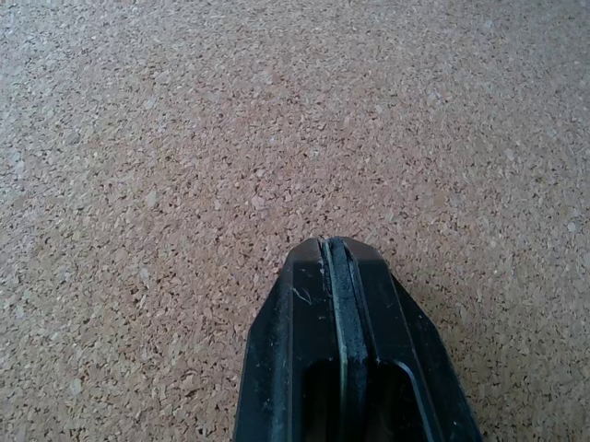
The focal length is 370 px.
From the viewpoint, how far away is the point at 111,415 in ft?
0.292

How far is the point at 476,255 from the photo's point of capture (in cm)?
11.1

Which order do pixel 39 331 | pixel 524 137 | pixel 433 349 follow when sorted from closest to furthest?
pixel 433 349 < pixel 39 331 < pixel 524 137

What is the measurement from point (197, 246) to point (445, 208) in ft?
0.259

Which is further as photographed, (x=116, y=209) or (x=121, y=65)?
(x=121, y=65)

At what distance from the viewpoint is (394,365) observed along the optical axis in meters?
0.058

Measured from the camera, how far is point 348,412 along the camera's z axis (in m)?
0.062

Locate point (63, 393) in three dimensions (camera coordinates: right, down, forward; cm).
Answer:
(-5.9, 4.3, 9.1)

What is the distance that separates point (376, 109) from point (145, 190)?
0.085m

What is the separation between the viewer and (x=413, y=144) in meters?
0.127

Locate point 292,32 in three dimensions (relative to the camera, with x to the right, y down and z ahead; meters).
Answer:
(-0.001, -0.078, 0.148)

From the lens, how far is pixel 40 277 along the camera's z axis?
0.103 meters

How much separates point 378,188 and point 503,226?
41 millimetres

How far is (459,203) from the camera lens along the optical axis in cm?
11.8

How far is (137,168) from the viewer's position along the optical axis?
11.9 cm

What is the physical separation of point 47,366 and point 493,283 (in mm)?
126

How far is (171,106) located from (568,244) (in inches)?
5.52

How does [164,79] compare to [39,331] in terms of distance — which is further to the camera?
[164,79]

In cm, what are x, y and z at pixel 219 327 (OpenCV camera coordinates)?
(-2.0, 2.9, 9.9)

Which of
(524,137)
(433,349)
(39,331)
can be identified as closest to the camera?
(433,349)

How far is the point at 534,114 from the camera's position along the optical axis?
0.135 m

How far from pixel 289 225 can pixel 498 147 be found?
0.080m

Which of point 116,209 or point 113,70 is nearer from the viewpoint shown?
point 116,209
